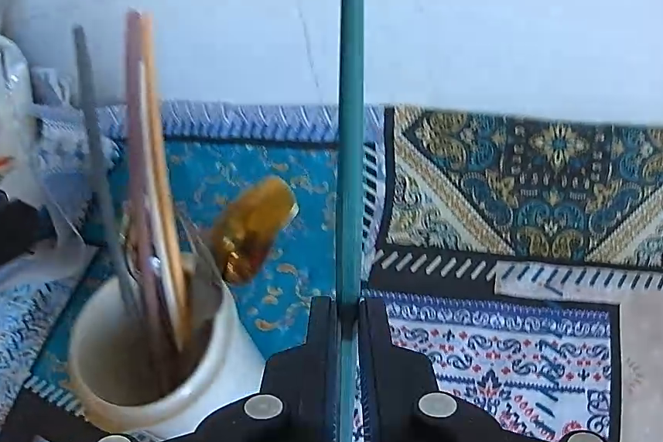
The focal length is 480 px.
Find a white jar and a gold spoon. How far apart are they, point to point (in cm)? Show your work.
White jar: at (155, 370), depth ≈ 24.1 cm
Gold spoon: at (256, 231), depth ≈ 18.5 cm
Offset across the image ≈ 10.9 cm
Depth offset = 24.1 - 18.5 = 5.6 cm
Total distance = √(offset across the image² + depth offset²) = √(10.9² + 5.6²) = 12.3 cm
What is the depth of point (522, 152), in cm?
30.9
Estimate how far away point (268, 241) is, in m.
0.183
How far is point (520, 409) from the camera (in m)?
0.238
